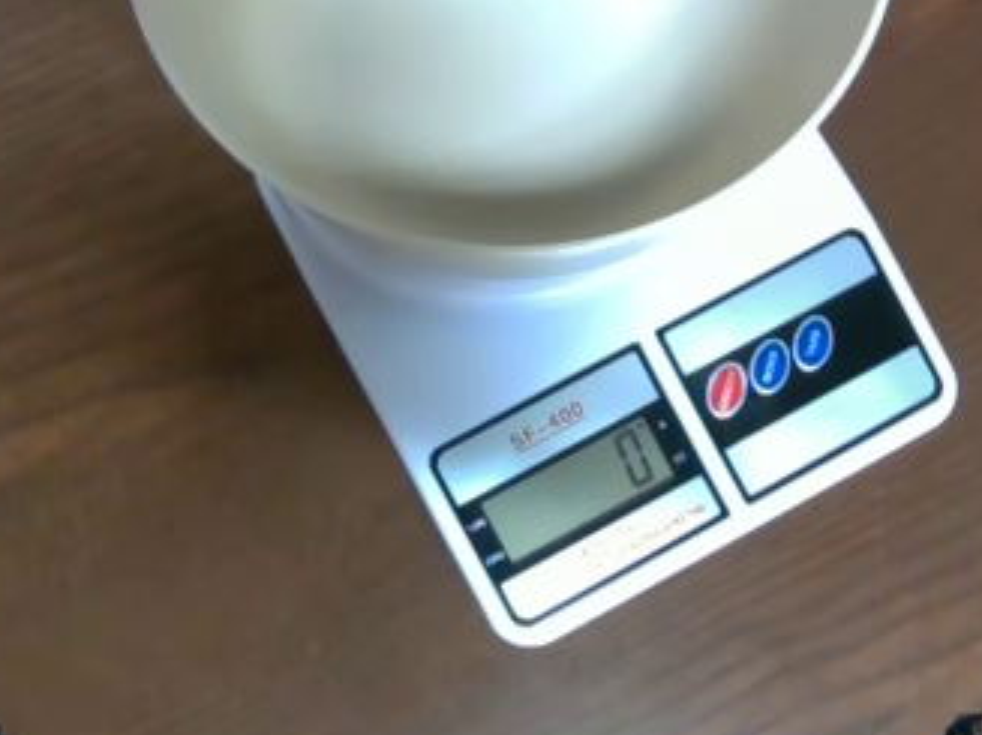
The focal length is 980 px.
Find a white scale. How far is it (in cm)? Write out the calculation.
Pixel: (629, 406)
Edge pixels: (384, 427), (848, 181)
Apparent span = sqrt((848 - 384)^2 + (427 - 181)^2) = 525 px
Real span: about 15.1 cm
Depth = focal length * real span / apparent span = 980 * 15.1 / 525 = 28.2 cm
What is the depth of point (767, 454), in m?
0.275
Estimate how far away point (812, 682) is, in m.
0.281
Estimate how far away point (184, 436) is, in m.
0.291
